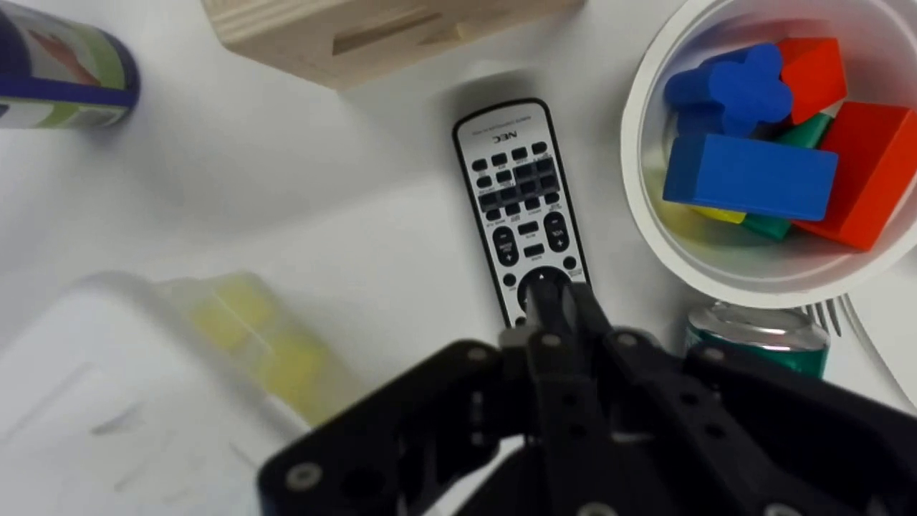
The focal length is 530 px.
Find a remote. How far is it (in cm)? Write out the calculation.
Pixel: (504, 137)
Opposite edges: (477, 223), (569, 198)
Size in the image = √((569 − 477)² + (223 − 198)²) = 95 px
True size ≈ 5.0 cm
Depth = focal length × true size / size in the image = 530 × 5.0 / 95 = 27.9 cm
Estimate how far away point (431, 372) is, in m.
0.113
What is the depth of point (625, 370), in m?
0.115
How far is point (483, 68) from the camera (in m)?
0.268
